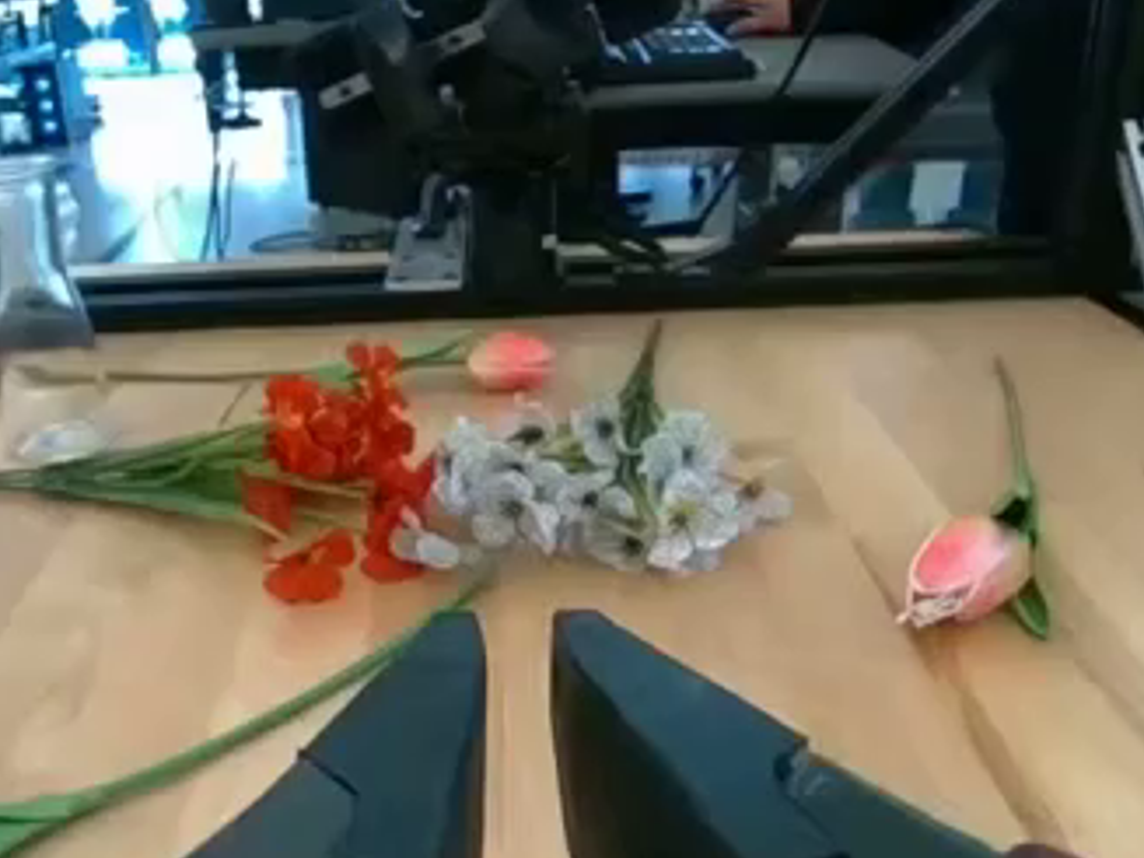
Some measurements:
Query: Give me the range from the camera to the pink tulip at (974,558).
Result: approx. 38.5 cm
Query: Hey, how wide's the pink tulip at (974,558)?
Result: approx. 4.0 cm
